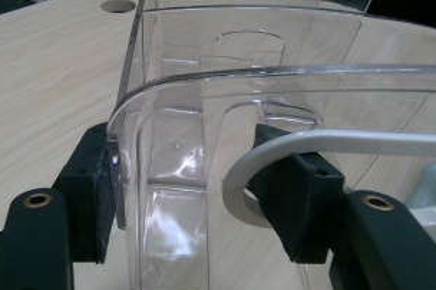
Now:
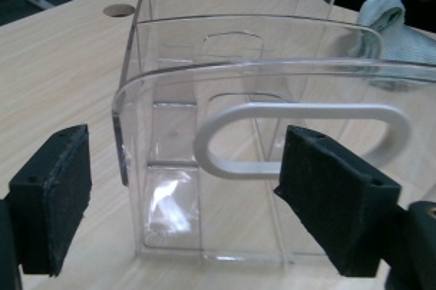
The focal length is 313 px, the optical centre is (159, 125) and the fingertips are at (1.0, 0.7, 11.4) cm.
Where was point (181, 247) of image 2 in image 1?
out of view
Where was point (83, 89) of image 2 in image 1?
[75, 91]
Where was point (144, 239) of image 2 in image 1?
[140, 283]
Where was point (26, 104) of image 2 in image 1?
[9, 106]
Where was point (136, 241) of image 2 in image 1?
[131, 285]
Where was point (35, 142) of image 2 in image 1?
[16, 151]
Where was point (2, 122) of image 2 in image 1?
out of view
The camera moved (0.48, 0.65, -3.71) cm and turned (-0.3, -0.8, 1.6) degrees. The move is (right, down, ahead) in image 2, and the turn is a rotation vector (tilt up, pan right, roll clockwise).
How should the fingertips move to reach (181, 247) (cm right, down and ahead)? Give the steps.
In image 1: out of view, so can't triangulate
Estimated depth ≈ 20.9 cm
Right of the camera = (x - centre x) · depth / focal length = (181 - 159) · 20.9 / 313 = 1.5 cm
Down from the camera = (y - centre y) · depth / focal length = (247 - 125) · 20.9 / 313 = 8.1 cm
Offset = (right, down, depth) - fingertips = (1.5, 8.1, 20.9) - (1.0, 0.7, 11.4) = (0.5, 7.4, 9.5) cm
Between the fingers? no
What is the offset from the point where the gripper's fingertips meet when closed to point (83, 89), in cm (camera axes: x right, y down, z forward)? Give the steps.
In image 1: (75, 91)
Lens distortion: small
Without the rotation = (75, 91) rotated by (0.3, 0.8, -1.6) degrees = (79, 92)
Disparity in x = 79 - 83 = -4 px, too small to triangulate
Estimated depth ≈ 33.4 cm
Right of the camera = (x - centre x) · depth / focal length = (83 - 159) · 33.4 / 313 = -8.1 cm
Down from the camera = (y - centre y) · depth / focal length = (89 - 125) · 33.4 / 313 = -3.8 cm
Offset = (right, down, depth) - fingertips = (-8.1, -3.8, 33.4) - (1.0, 0.7, 11.4) = (-9.1, -4.5, 22.0) cm
Between the fingers? no
